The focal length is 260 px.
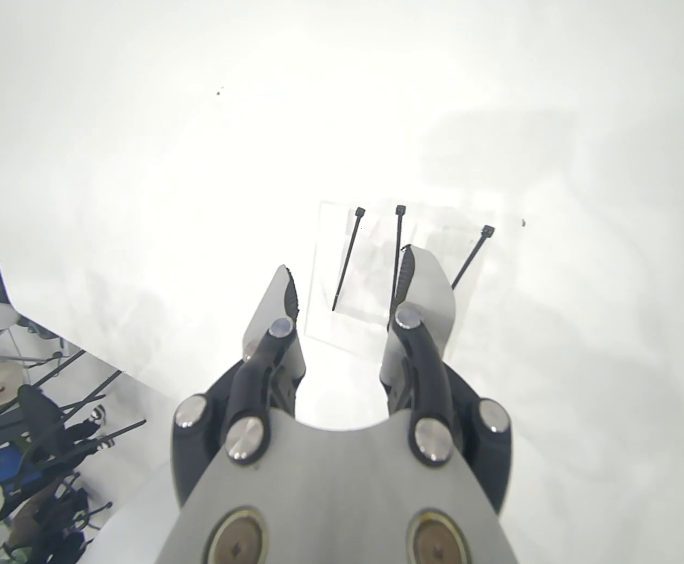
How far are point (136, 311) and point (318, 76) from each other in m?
0.355

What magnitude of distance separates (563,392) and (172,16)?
396 millimetres

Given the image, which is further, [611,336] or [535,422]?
[535,422]

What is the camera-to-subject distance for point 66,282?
38.7 centimetres

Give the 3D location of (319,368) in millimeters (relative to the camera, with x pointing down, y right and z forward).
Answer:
(81, -19, 232)

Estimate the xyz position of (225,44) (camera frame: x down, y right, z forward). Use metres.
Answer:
(-0.176, -0.086, 0.175)

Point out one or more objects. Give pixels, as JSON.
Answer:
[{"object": "clear holder", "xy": [328, 323]}]

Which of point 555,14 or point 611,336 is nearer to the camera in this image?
point 555,14

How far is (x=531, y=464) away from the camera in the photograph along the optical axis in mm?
179

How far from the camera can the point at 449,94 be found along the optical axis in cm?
13.3

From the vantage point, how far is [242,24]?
0.544 ft

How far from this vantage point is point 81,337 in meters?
0.411

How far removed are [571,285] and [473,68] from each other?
133mm

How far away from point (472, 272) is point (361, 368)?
11.9cm

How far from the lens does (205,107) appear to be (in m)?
0.198

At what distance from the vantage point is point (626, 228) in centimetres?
12.1

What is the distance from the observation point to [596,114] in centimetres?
11.3

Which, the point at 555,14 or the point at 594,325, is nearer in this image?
the point at 555,14
